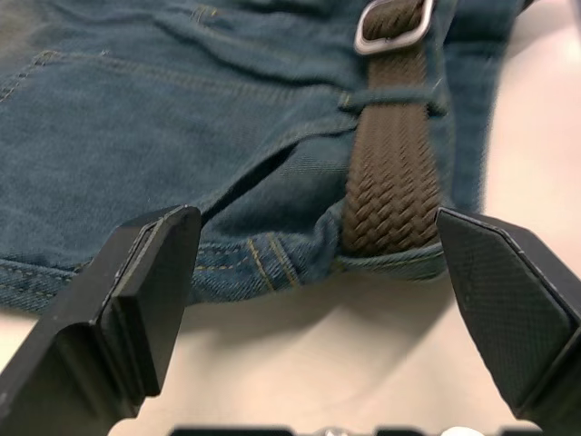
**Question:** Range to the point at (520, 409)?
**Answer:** about 2.7 in

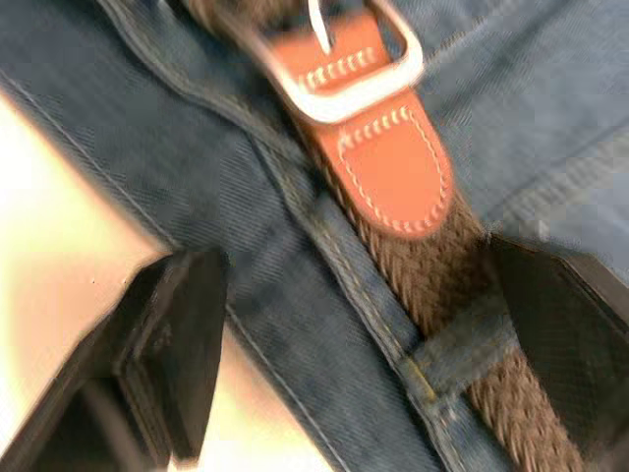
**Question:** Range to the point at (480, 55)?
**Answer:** about 4.5 in

